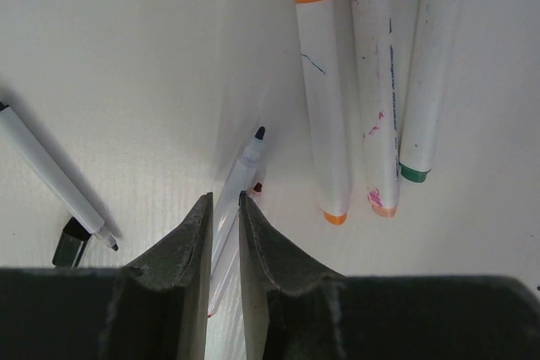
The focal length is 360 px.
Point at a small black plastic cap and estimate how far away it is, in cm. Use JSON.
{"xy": [70, 244], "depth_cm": 16.9}
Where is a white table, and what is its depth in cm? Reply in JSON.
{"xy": [124, 45], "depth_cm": 13.6}
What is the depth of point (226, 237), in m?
0.171
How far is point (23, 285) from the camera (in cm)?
3.4
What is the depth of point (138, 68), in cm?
14.0
